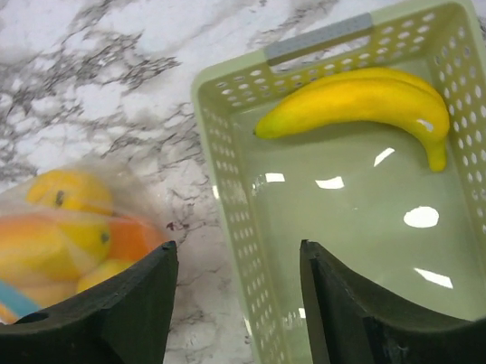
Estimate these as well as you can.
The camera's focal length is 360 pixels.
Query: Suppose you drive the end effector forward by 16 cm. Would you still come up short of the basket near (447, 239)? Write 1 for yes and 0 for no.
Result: 0
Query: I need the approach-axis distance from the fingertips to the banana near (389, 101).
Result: 14.7 cm
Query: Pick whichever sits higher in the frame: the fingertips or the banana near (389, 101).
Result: the banana near (389, 101)
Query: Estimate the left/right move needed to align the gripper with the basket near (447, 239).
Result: 17.9 cm right
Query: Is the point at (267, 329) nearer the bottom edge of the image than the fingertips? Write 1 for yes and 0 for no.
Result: 1
